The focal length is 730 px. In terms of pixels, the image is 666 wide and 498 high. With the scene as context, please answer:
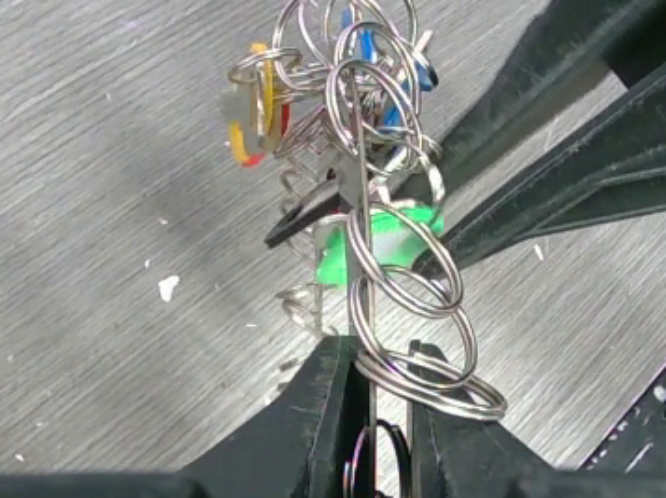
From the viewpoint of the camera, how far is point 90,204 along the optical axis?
298 millimetres

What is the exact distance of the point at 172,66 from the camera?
0.320 metres

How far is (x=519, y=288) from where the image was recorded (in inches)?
14.20

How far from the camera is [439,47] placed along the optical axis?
1.215ft

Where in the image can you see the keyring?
(387, 288)

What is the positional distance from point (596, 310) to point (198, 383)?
8.17 inches

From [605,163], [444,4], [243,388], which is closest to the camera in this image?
[605,163]

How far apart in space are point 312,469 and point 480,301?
0.279 metres

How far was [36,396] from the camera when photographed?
279 mm

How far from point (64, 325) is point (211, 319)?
56 mm

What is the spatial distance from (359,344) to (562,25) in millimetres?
71

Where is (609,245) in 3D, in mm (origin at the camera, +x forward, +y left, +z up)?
(385, -149, 2)

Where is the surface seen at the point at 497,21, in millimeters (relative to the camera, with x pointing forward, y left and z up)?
(386, -87, 121)

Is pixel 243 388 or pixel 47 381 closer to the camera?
pixel 47 381

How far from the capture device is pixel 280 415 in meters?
0.100

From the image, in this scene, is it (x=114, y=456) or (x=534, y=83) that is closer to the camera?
(x=534, y=83)

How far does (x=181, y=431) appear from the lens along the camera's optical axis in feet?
0.964

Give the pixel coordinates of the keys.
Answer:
[340,81]

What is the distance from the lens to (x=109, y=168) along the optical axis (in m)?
0.303
